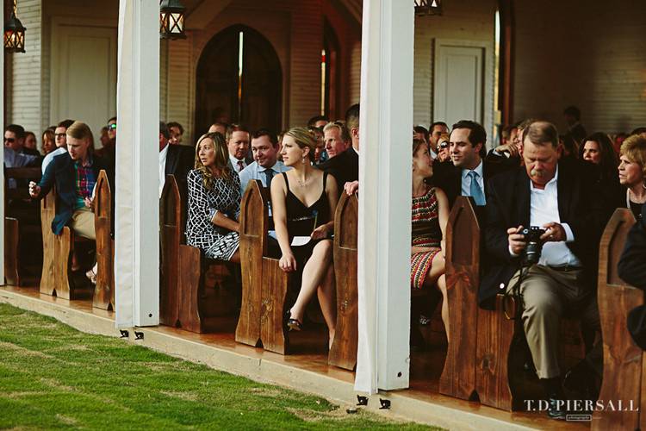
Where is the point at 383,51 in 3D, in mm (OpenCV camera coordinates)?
(332, -896, 11945)

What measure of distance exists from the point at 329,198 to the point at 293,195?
27 cm

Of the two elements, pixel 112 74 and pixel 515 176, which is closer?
pixel 515 176

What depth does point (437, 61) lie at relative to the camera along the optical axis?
34.5m

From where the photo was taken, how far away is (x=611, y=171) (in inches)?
663

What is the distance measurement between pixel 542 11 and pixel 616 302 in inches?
1093

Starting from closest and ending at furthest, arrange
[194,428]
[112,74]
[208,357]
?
1. [194,428]
2. [208,357]
3. [112,74]

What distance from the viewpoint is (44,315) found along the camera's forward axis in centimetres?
1846

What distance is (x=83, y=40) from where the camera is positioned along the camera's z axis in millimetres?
33286

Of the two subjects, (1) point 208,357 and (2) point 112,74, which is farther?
(2) point 112,74

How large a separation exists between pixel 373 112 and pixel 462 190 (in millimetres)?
3359

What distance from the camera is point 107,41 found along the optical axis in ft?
110

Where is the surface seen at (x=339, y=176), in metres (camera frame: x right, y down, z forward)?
(0.12, -0.28, 15.77)

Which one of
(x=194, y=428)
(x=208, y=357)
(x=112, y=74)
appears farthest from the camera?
(x=112, y=74)

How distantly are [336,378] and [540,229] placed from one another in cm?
200

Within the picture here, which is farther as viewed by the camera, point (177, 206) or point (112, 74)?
point (112, 74)

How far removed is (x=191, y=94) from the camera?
3581 centimetres

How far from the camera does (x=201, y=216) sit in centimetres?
1666

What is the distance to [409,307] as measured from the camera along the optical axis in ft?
39.6

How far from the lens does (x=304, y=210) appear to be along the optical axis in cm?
1515

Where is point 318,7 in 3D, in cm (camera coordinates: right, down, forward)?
(-8, -357, 3750)

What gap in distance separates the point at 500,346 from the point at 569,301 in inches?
17.8

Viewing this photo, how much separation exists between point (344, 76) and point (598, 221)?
88.0ft
